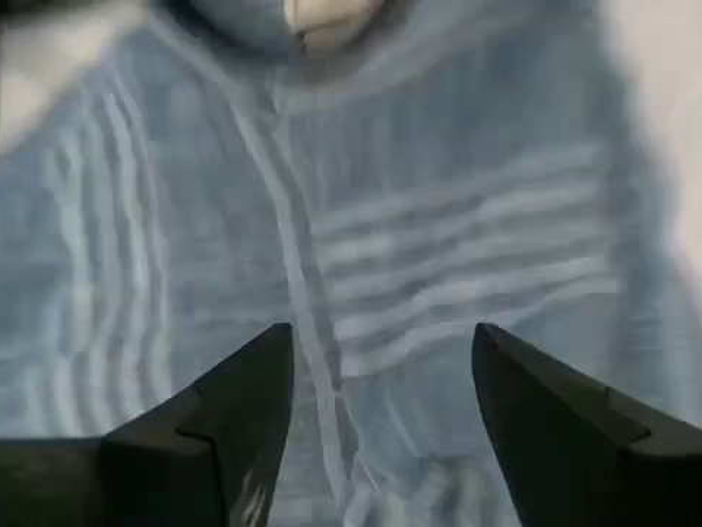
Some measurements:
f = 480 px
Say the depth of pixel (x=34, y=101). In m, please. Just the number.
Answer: 0.309
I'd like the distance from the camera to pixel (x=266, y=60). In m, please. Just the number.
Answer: 0.275
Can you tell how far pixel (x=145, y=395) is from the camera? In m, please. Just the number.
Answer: 0.222
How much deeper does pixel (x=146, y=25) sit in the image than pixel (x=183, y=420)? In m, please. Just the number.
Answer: 0.246
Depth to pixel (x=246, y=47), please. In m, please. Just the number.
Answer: 0.280
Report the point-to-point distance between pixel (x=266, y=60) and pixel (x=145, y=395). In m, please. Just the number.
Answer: 0.195
